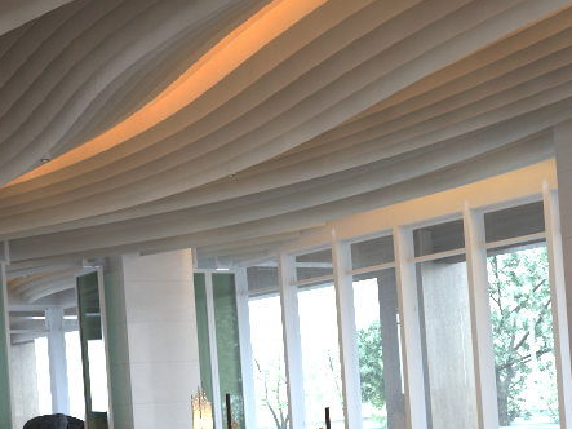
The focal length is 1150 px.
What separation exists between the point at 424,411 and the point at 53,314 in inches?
445

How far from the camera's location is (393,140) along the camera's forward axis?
11.4 meters

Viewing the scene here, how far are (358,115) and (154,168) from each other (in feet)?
8.03

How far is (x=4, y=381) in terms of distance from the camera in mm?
16555

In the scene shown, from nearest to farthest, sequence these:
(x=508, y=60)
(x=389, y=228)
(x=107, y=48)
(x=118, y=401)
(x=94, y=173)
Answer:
(x=107, y=48) < (x=508, y=60) < (x=94, y=173) < (x=389, y=228) < (x=118, y=401)

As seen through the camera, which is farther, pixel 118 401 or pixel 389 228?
pixel 118 401

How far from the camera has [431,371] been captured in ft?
52.2

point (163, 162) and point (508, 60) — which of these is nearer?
point (508, 60)

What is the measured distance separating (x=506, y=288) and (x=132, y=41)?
8201 mm

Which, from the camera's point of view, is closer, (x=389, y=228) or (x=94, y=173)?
(x=94, y=173)

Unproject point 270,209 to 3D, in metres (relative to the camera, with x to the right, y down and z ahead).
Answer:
(-0.19, -0.05, 14.76)

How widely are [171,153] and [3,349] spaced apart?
5.84 metres

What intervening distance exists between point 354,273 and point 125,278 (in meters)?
3.47

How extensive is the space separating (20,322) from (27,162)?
14.2 m

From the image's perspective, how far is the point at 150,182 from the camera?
1286cm

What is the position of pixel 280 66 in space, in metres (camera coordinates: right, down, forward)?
(-0.04, -1.21, 9.82)

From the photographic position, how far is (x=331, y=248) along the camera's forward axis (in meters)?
17.8

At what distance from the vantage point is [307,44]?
368 inches

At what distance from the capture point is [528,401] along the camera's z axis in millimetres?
14484

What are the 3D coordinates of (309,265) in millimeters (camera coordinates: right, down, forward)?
(368, 808, 18212)

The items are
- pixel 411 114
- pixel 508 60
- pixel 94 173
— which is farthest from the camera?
pixel 94 173

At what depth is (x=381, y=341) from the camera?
16776mm

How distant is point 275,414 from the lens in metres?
18.7
